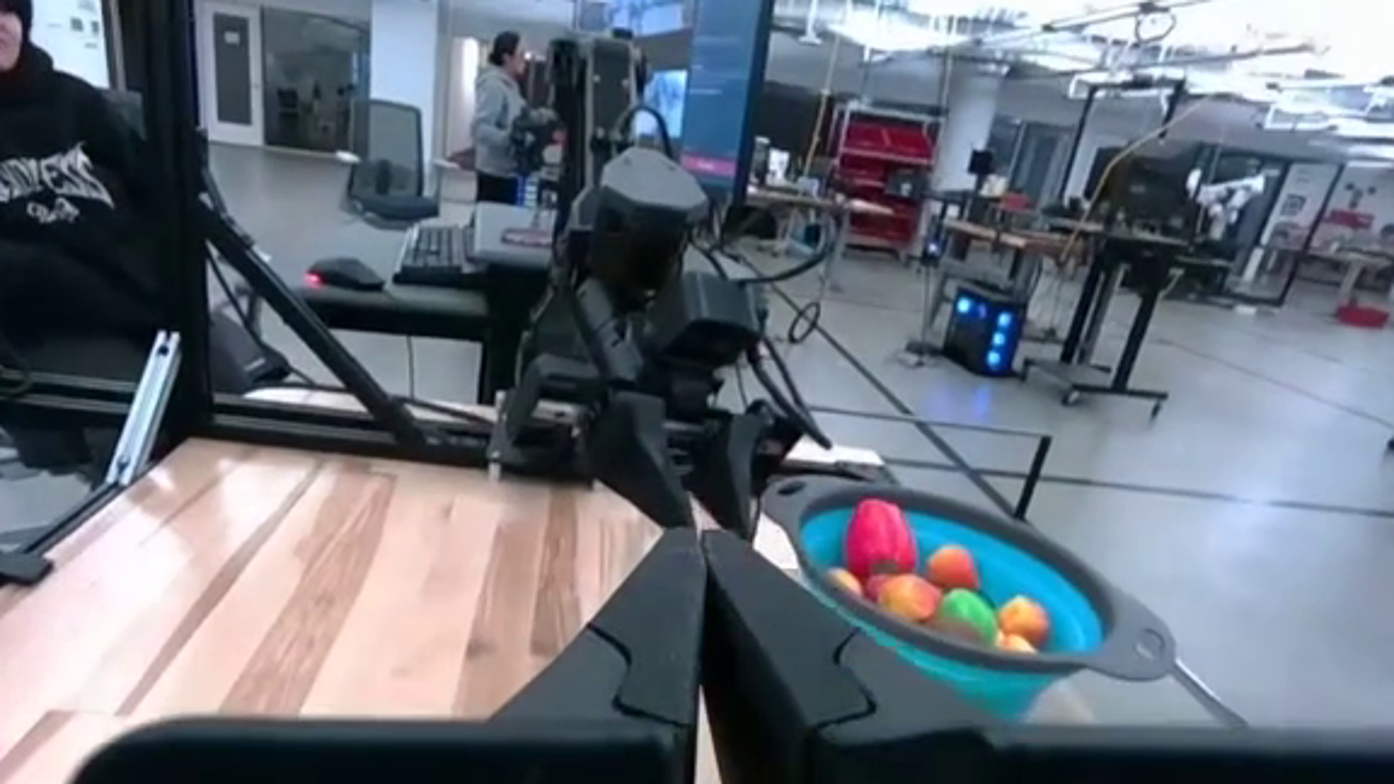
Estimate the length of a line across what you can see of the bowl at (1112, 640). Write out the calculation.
True size ≈ 21.9 cm
Edges: (789, 480), (1090, 670)
Apparent size = √((1090 − 789)² + (670 − 480)²) = 356 px
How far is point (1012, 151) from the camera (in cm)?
509.7
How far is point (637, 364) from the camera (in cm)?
44.6
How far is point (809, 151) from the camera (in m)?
5.059
